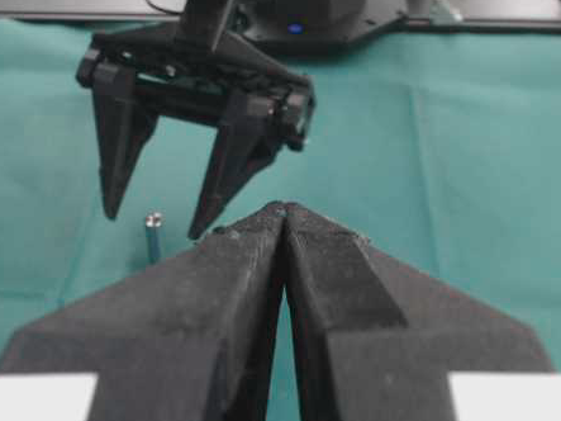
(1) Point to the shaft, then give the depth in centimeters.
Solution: (153, 236), 51.4 centimeters
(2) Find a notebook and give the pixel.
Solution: no notebook in view
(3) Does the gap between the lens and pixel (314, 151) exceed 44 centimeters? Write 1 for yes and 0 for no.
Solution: 1
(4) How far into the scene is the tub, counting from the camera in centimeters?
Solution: not in frame
